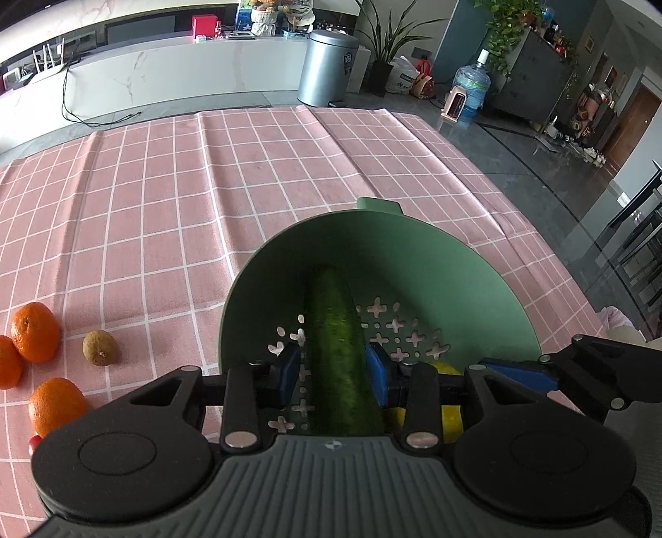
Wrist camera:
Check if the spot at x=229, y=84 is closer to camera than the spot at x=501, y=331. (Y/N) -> N.
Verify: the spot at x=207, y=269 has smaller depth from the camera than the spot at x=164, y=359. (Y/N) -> N.
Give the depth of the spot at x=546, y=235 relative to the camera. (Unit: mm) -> I'd estimate 1250 millimetres.
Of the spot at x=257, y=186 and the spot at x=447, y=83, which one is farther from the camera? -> It's the spot at x=447, y=83.
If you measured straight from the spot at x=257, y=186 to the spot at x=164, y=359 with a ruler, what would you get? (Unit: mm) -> 206 millimetres
